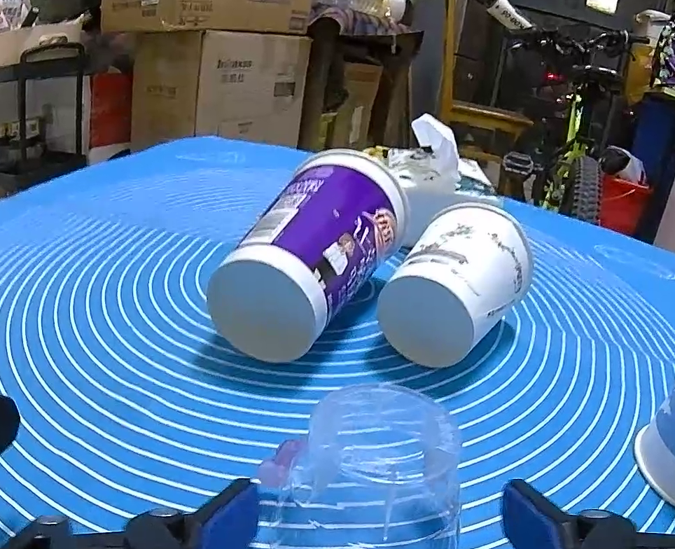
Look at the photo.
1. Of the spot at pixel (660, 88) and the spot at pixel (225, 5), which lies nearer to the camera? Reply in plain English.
For the spot at pixel (660, 88) versus the spot at pixel (225, 5), closer to the camera is the spot at pixel (225, 5).
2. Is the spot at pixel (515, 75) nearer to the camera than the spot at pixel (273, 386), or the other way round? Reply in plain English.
Checking the spot at pixel (273, 386) against the spot at pixel (515, 75), the one with less depth is the spot at pixel (273, 386).
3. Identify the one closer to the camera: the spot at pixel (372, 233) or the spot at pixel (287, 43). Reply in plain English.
Of the two, the spot at pixel (372, 233) and the spot at pixel (287, 43), the one nearest the camera is the spot at pixel (372, 233).
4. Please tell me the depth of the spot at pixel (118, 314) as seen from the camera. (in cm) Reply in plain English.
The range from the camera to the spot at pixel (118, 314) is 26.3 cm.
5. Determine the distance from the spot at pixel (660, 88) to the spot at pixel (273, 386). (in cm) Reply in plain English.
The distance of the spot at pixel (660, 88) from the spot at pixel (273, 386) is about 197.8 cm.
